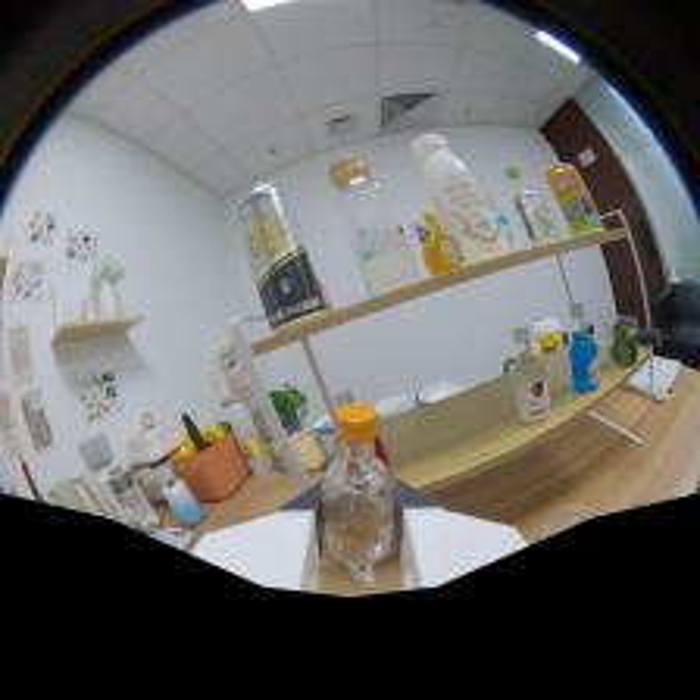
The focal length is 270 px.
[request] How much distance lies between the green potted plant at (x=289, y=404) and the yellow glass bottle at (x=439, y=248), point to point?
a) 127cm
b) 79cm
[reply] a
